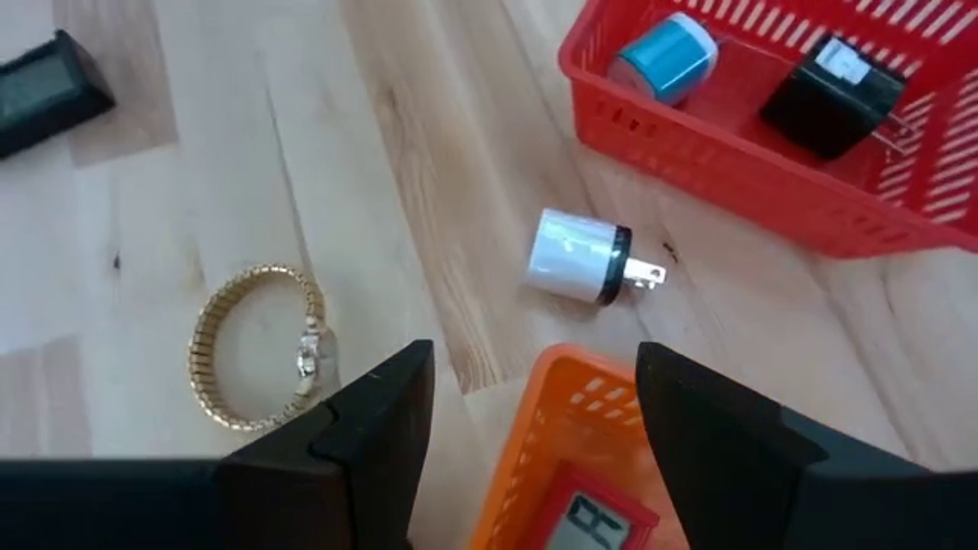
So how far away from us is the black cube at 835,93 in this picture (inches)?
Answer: The camera is 7.6 in from the black cube at 835,93.
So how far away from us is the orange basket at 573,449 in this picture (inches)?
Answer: The camera is 7.3 in from the orange basket at 573,449.
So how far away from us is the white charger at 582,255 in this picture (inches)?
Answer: The camera is 7.0 in from the white charger at 582,255.
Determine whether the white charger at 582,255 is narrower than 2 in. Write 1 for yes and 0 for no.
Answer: 1
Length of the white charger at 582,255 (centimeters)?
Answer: About 5.2 cm, I think.
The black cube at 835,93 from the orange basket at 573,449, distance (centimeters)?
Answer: Roughly 17.2 cm in a straight line.
